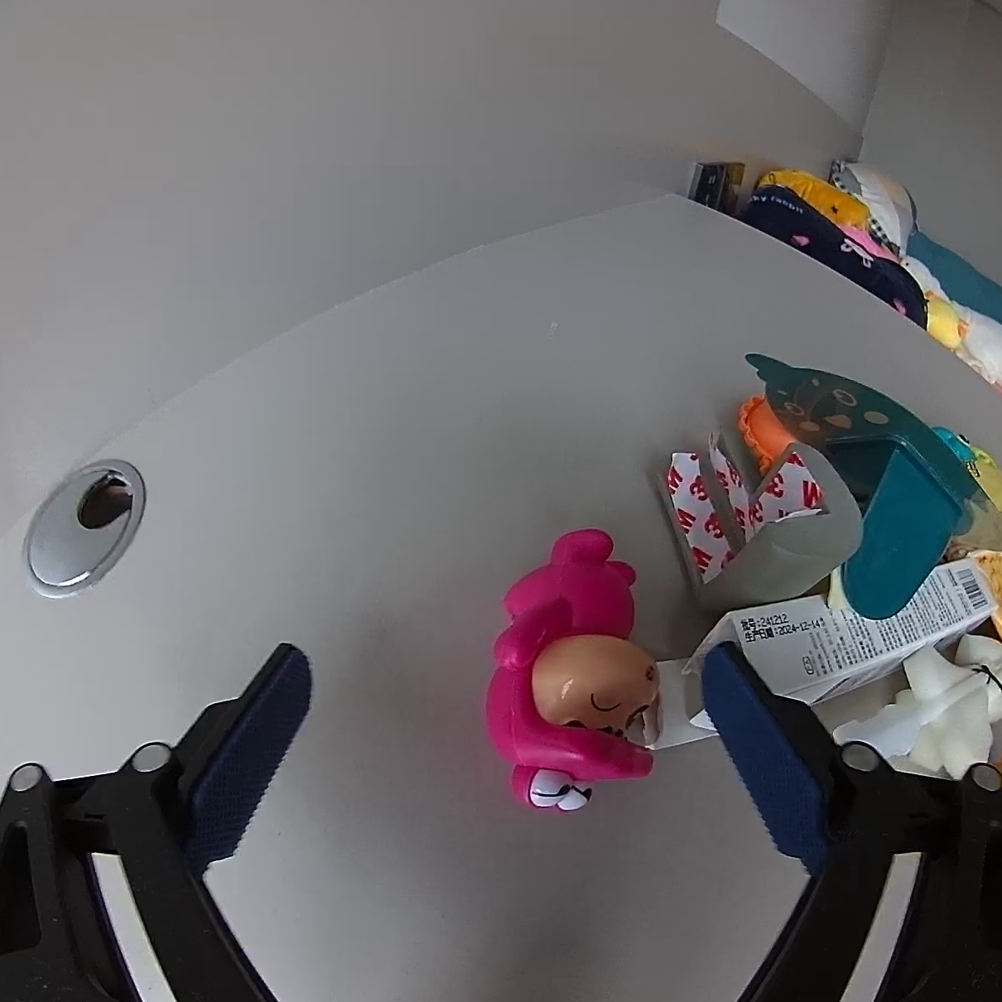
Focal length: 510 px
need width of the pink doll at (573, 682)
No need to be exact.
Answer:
4 cm
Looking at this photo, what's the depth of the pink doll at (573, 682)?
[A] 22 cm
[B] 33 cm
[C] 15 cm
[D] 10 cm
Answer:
D
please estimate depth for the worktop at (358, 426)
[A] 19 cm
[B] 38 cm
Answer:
A
